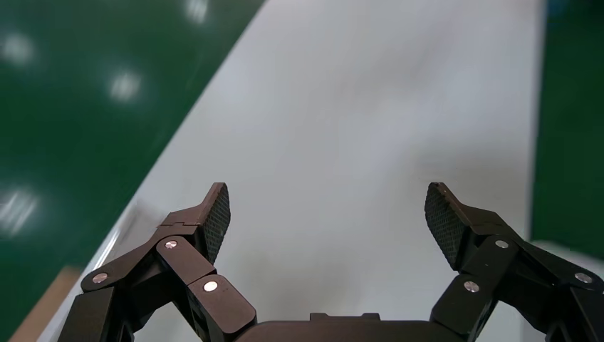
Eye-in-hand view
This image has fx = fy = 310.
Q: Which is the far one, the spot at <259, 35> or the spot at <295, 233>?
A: The spot at <259, 35>.
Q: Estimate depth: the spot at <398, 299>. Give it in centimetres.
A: Approximately 43.2 cm.
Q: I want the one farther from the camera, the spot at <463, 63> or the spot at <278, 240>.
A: The spot at <463, 63>.
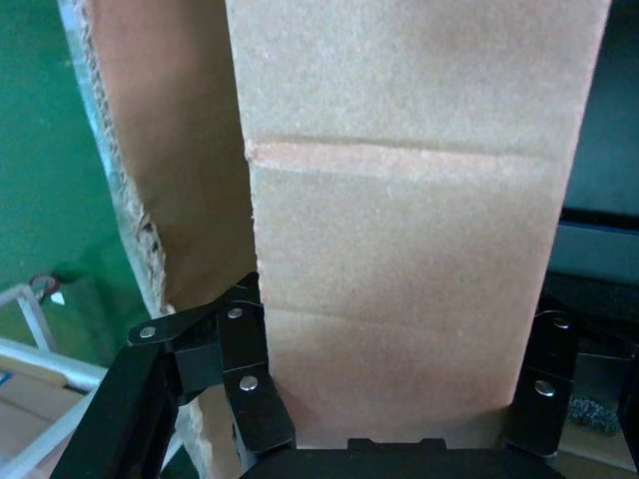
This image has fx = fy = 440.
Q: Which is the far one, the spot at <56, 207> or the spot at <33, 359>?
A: The spot at <56, 207>.
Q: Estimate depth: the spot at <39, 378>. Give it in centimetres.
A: Approximately 101.2 cm.
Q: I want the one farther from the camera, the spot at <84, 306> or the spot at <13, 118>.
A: The spot at <84, 306>.
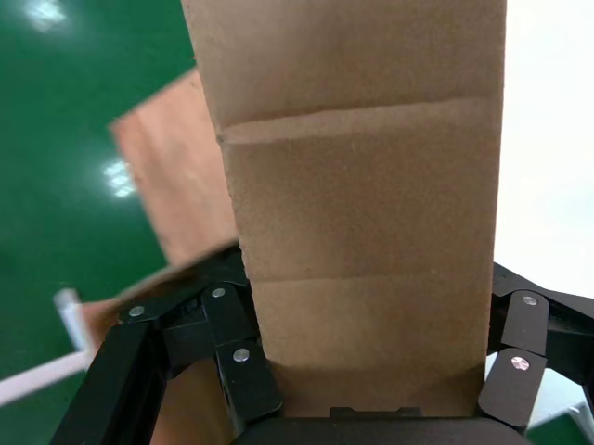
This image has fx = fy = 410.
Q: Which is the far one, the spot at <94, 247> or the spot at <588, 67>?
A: The spot at <94, 247>.
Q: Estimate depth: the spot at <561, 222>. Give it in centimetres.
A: Approximately 51.5 cm.
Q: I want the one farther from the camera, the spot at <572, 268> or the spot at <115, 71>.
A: The spot at <115, 71>.
